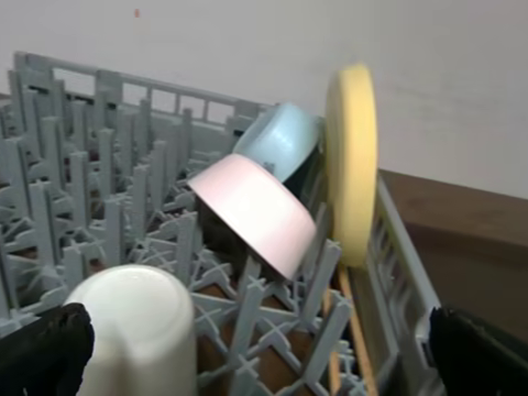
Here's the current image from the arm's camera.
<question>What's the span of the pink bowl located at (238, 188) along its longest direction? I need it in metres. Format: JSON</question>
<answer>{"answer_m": 0.098}</answer>
